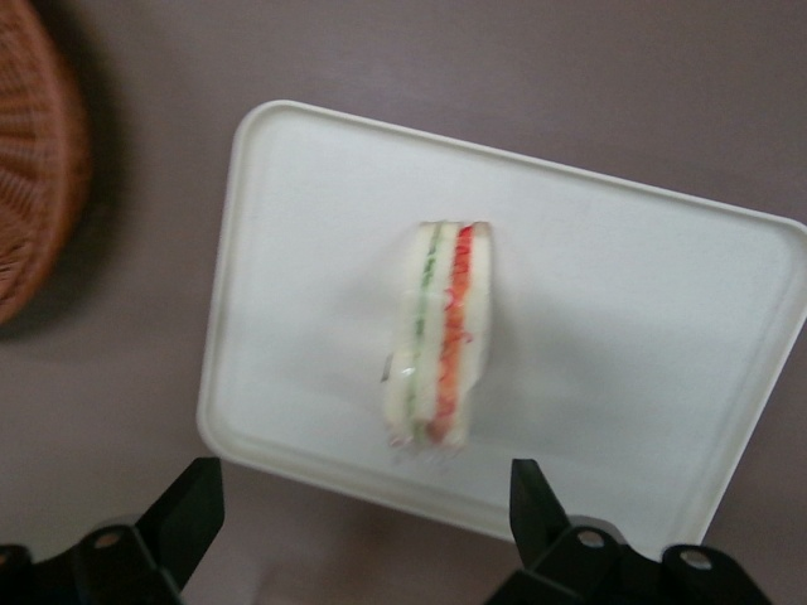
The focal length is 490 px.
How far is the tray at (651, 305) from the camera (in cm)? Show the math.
Actual size ≈ 38.6 cm
Opposite edges: (217, 276), (763, 407)
Apparent size = √((763 - 217)² + (407 - 276)²) = 561 px
Distance = focal length × actual size / apparent size = 490 × 38.6 / 561 = 33.7 cm
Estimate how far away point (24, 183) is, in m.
0.346
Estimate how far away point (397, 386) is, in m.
0.298
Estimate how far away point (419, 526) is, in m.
0.383
